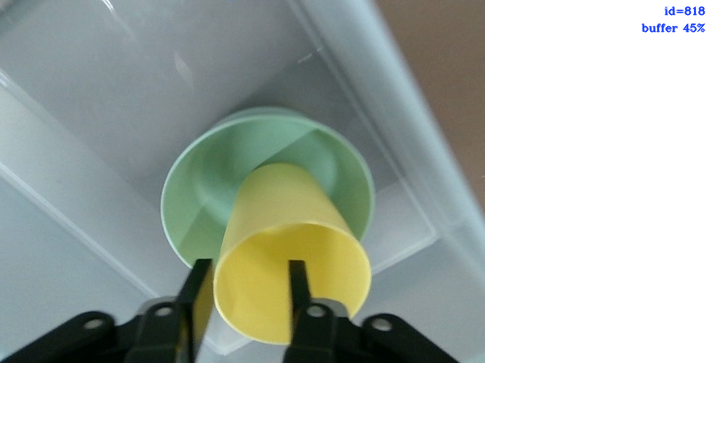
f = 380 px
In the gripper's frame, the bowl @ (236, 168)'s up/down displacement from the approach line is 3 centimeters up.
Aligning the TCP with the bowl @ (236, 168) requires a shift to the left.
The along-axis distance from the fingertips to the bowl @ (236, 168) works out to 10 centimeters.
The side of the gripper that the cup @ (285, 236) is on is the right.
